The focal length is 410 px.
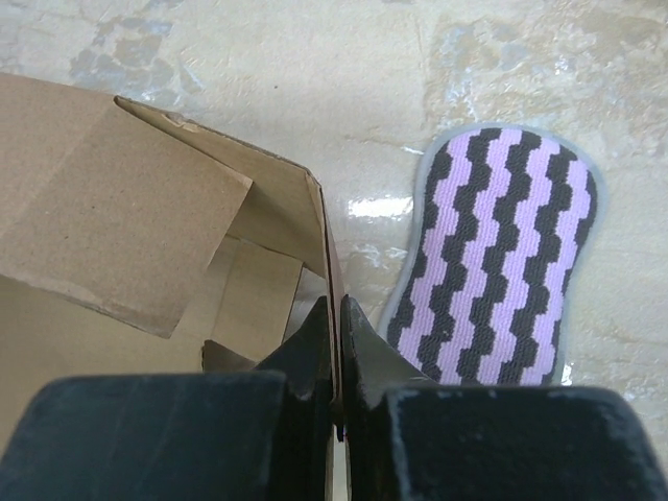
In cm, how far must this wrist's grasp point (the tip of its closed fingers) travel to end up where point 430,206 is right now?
8.4

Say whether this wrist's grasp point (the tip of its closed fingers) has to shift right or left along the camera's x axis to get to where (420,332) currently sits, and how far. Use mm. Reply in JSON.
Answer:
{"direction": "right", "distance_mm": 40}

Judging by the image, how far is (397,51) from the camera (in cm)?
22.4

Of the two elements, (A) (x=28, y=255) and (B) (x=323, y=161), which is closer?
(A) (x=28, y=255)

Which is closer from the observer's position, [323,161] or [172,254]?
[172,254]

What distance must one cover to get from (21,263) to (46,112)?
3.8 cm

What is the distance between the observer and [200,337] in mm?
216

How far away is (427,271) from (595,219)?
92 millimetres

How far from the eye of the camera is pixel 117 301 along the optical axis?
0.303 ft

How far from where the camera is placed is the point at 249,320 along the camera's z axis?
21.4 cm

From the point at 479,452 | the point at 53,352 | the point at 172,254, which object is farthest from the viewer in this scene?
the point at 53,352

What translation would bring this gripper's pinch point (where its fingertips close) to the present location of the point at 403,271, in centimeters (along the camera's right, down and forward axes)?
(3.4, -1.0, 6.9)

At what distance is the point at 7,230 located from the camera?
0.286 ft

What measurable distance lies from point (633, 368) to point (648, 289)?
41 mm

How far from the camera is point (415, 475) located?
0.095ft

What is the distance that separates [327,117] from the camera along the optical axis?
228 mm

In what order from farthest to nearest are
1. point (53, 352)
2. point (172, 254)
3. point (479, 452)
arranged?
1. point (53, 352)
2. point (172, 254)
3. point (479, 452)

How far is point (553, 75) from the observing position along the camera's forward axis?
213 mm

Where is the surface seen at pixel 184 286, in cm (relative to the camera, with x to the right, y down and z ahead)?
(-3.9, 0.7, 10.0)

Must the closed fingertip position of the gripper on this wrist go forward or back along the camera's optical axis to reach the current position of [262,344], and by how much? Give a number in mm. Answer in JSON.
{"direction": "forward", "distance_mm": 66}

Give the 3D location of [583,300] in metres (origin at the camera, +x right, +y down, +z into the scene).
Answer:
(0.124, 0.022, 0.209)

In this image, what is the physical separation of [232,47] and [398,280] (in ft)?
0.537

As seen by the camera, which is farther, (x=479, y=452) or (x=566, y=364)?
(x=566, y=364)

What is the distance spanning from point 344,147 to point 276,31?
3.11 inches

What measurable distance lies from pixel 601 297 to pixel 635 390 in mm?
49

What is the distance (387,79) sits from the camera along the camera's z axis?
8.83 inches

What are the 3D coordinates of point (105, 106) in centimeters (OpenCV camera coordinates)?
(-5.8, -3.7, 10.0)
